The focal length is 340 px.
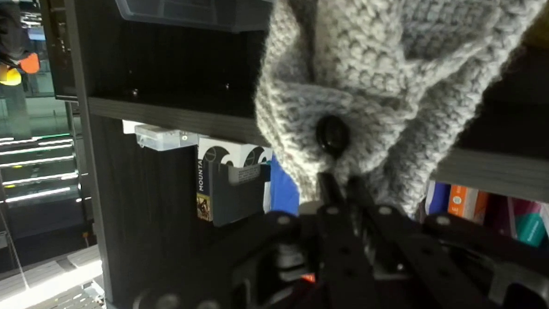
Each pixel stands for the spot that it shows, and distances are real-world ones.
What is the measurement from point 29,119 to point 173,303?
498.2cm

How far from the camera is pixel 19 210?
4.183 m

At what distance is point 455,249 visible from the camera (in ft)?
0.364

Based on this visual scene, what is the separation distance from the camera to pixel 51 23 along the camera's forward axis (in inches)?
80.62

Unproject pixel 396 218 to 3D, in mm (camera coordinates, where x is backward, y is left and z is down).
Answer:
(-122, -44, 23)

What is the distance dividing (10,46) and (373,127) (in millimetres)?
4252

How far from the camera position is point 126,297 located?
63.8 cm

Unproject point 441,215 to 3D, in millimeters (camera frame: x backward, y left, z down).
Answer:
(-121, -60, 22)

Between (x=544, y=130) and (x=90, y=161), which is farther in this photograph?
(x=90, y=161)

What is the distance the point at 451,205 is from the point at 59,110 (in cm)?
488.0

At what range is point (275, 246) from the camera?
10.8cm

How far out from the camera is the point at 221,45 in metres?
0.700

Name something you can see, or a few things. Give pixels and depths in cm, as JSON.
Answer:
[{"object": "dark button", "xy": [332, 135], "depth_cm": 15.5}]

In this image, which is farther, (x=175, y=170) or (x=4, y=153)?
(x=4, y=153)

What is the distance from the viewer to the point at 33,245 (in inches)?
164.53

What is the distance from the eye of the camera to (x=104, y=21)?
504 mm

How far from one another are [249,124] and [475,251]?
9.44 inches

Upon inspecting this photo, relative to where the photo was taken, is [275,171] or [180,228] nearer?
[275,171]
